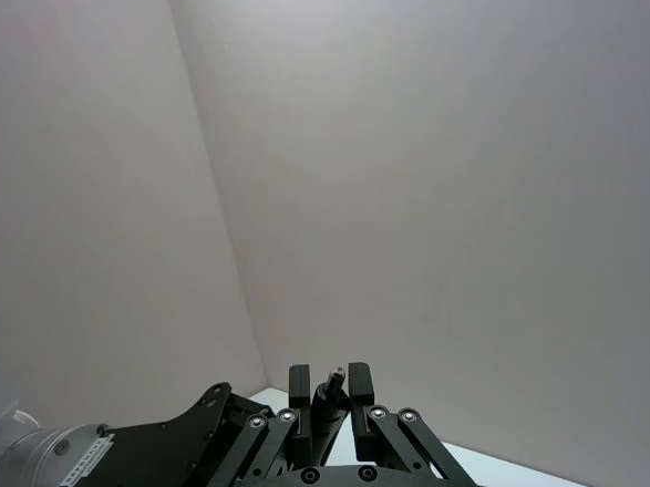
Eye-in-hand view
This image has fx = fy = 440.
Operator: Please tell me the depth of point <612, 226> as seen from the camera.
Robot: The camera is 38.4 cm from point <612, 226>.
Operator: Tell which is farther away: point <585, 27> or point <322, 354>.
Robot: It's point <322, 354>.
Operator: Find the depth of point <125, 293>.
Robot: Looks like 68.9 cm.
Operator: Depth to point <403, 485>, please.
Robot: Maybe 9.1 cm.
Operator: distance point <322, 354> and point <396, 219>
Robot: Looks like 31.3 cm.
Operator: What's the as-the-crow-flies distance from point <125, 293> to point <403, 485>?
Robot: Estimated: 68.7 cm.
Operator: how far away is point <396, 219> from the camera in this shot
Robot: About 56.1 cm.
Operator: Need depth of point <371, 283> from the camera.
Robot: The camera is 62.4 cm from point <371, 283>.
